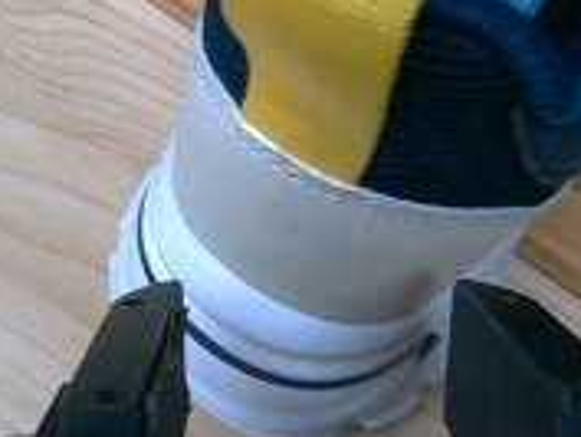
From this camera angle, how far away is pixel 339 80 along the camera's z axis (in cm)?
9.2

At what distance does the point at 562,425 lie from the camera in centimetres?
7.1

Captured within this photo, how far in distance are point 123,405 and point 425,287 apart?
60 millimetres

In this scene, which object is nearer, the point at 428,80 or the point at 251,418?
the point at 428,80

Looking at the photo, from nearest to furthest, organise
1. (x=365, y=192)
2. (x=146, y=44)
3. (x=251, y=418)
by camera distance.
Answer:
1. (x=365, y=192)
2. (x=251, y=418)
3. (x=146, y=44)

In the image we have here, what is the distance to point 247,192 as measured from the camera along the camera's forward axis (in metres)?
0.112

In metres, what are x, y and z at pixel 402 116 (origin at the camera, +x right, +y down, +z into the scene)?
(0.014, -0.013, 0.094)

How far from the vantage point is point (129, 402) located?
0.226 feet

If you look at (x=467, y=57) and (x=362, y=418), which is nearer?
(x=467, y=57)

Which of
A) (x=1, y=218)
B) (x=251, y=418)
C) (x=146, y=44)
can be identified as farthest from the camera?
(x=146, y=44)

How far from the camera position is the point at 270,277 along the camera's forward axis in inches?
4.84

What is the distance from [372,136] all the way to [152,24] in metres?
0.136

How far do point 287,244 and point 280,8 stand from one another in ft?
0.134

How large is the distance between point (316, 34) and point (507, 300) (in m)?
0.041

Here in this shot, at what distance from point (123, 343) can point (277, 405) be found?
0.225 feet

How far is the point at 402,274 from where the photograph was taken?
10.0cm

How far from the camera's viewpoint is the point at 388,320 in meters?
0.129

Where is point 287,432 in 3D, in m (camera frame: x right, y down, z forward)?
(-0.001, 0.046, 0.151)

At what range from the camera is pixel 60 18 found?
21.1 centimetres

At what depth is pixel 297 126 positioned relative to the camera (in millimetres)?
100

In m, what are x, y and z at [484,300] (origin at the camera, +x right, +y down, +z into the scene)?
(0.025, 0.011, 0.092)
